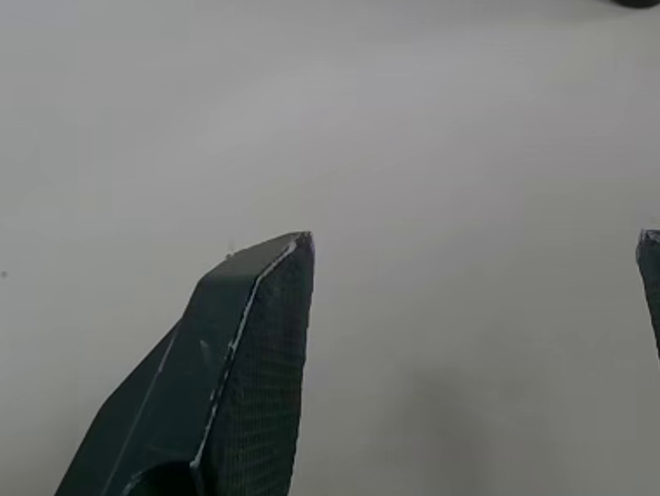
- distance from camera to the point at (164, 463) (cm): 6.1
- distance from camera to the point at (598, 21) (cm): 20.9
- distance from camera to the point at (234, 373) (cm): 7.0
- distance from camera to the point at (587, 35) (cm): 20.4
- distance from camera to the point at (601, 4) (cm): 21.7
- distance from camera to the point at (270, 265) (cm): 8.5
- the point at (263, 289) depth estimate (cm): 8.1
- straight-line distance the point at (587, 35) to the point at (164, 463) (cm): 19.1
